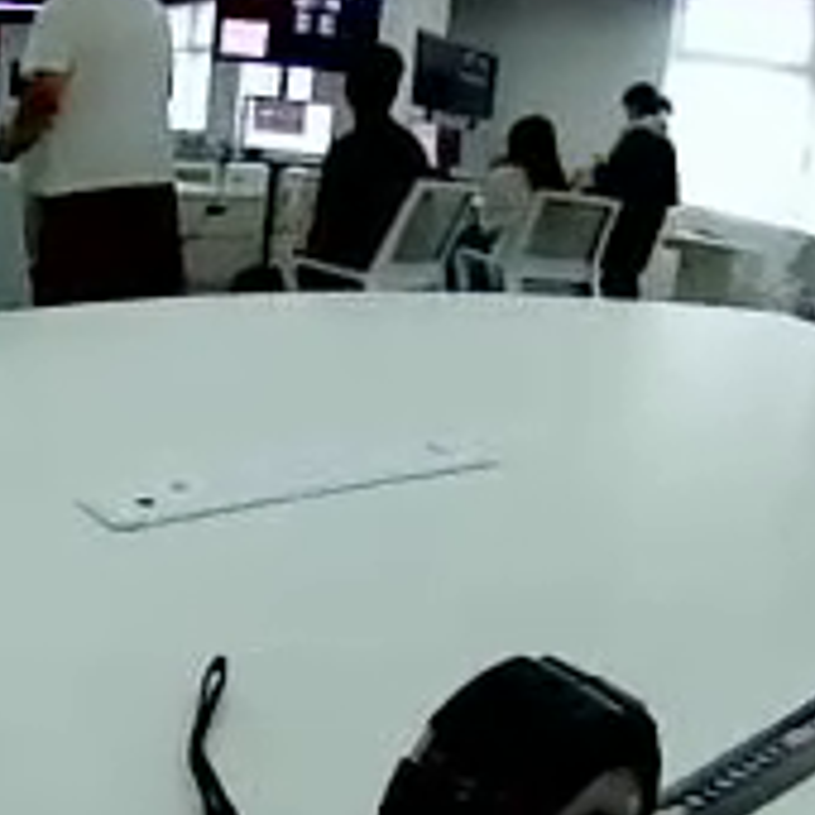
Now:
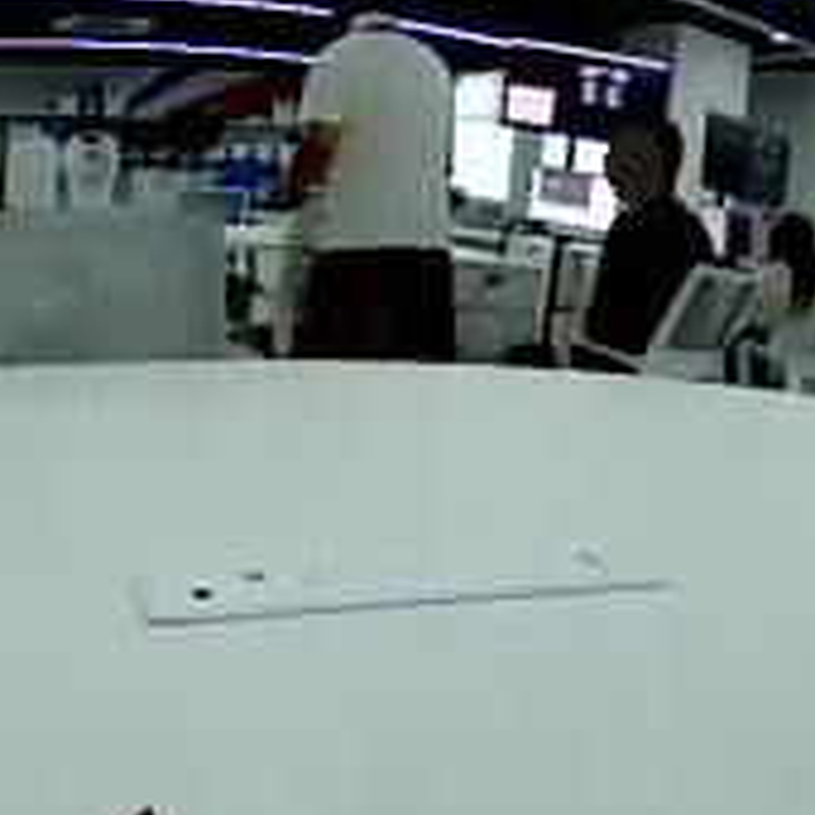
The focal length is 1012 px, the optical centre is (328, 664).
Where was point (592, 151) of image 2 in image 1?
[304, 78]
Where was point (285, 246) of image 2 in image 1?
[14, 195]
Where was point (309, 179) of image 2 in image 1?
[36, 127]
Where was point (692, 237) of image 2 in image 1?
[410, 153]
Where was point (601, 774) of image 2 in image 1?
[514, 600]
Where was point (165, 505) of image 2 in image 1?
[61, 437]
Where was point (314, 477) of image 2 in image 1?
[172, 402]
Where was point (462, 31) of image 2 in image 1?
out of view
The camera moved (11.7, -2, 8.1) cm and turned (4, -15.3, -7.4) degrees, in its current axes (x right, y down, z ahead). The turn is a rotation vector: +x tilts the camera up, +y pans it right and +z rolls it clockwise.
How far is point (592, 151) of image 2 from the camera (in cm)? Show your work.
In image 1: (304, 78)
Lens distortion: too large to triangulate
Depth ≈ 339.1 cm
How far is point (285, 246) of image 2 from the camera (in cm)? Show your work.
In image 1: (14, 195)
Lens distortion: too large to triangulate
Depth ≈ 305.5 cm
